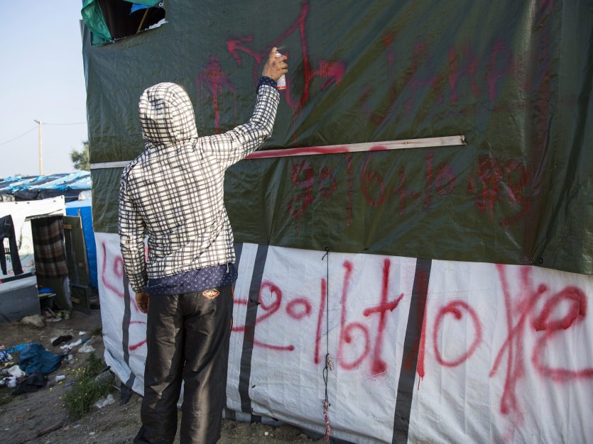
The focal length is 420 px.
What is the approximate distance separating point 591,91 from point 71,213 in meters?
10.7

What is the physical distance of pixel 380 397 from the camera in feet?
8.69

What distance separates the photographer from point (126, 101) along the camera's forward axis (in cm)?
393

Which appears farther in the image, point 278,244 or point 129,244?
point 278,244

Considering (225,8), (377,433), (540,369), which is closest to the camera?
(540,369)

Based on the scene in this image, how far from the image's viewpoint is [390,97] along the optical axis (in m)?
2.53

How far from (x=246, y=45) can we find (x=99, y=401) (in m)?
3.49

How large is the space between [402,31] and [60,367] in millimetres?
5801

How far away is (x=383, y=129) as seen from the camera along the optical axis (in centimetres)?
257

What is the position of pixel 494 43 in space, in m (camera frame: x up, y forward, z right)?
(0.93, 2.18, 1.04)

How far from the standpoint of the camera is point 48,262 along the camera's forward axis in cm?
864

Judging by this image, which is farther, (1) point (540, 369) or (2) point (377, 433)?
(2) point (377, 433)

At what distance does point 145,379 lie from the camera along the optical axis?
8.09 ft

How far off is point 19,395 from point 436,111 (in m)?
5.33

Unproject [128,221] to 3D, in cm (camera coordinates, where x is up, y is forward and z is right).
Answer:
(0, 244, -96)

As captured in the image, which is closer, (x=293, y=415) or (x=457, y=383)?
(x=457, y=383)

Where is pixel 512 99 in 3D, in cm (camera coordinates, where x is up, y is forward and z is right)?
(63, 216, 112)

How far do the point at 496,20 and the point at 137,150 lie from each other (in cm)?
304

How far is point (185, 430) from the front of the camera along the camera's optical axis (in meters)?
2.40

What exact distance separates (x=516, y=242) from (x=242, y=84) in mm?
2144

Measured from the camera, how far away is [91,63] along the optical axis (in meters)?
4.21

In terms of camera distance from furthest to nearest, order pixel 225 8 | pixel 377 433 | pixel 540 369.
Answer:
pixel 225 8 → pixel 377 433 → pixel 540 369

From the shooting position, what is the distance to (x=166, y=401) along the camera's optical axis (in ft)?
8.07
